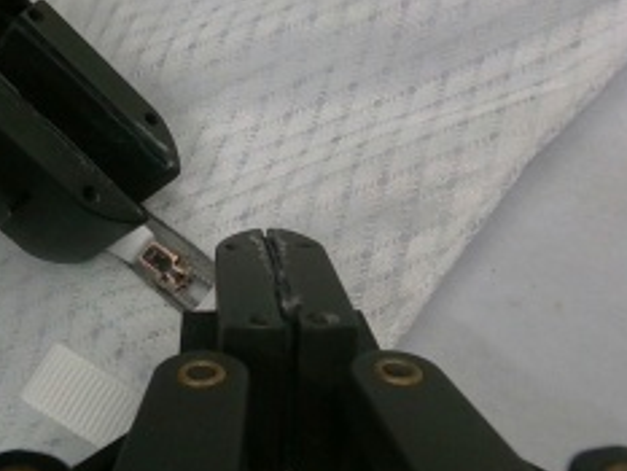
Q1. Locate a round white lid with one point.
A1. I don't see any round white lid in this image.

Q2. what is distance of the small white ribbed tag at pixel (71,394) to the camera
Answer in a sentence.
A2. The camera is separated from the small white ribbed tag at pixel (71,394) by 0.100 m.

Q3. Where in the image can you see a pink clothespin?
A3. This photo doesn't show any pink clothespin.

